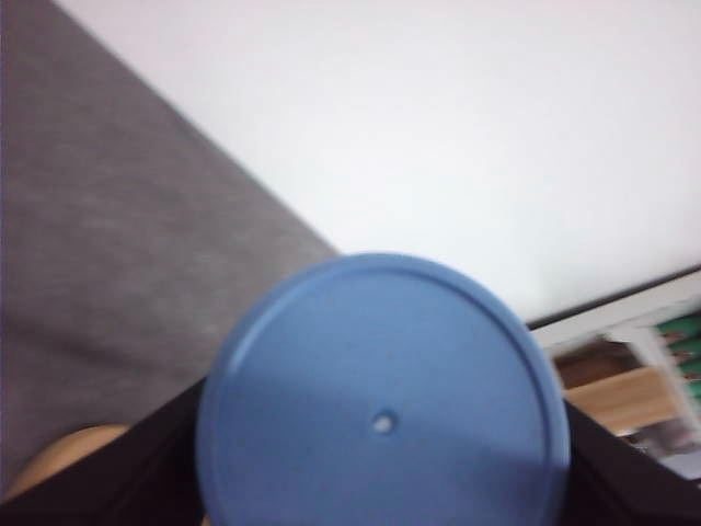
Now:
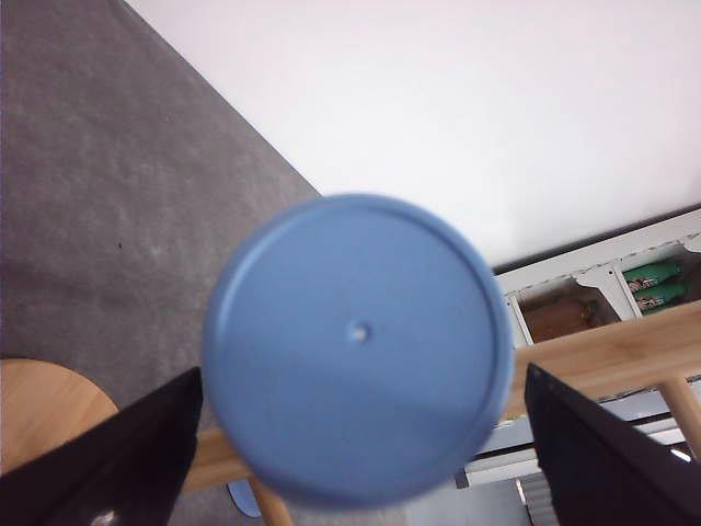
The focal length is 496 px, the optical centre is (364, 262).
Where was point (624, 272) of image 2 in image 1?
[658, 325]
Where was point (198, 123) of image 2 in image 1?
[245, 213]
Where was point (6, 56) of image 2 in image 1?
[100, 182]
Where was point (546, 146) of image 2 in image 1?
[561, 212]
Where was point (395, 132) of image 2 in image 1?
[418, 207]
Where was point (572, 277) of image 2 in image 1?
[602, 333]
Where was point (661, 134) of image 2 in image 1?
[674, 197]
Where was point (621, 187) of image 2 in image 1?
[642, 246]
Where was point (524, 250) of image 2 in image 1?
[552, 307]
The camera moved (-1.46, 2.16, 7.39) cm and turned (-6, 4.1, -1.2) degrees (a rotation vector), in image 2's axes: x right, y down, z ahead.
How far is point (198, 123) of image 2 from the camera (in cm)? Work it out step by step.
Match in image 1: (245, 213)
Lens distortion: small
Without the rotation = (245, 213) rotated by (6, -4.1, 1.2) degrees = (206, 155)
Parallax in y = 155 - 123 = 32 px
Pixels from centre = 155 - 262 = -107 px
Depth = (focal length × move down - pixels from centre × move ahead) / parallax = (496 × 2.16 - (-107) × 7.39) / 32 = (1071.36 - (-790.73)) / 32 = 1862.09 / 32 = 58.2 cm
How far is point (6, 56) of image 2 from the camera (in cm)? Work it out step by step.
Match in image 1: (100, 182)
Lens distortion: small
Without the rotation = (100, 182) rotated by (6, -4.1, 1.2) degrees = (48, 117)
Parallax in y = 117 - 56 = 61 px
Pixels from centre = 117 - 262 = -145 px
Depth = (focal length × move down - pixels from centre × move ahead) / parallax = (496 × 2.16 - (-145) × 7.39) / 61 = (1071.36 - (-1071.55)) / 61 = 2142.91 / 61 = 35.1 cm
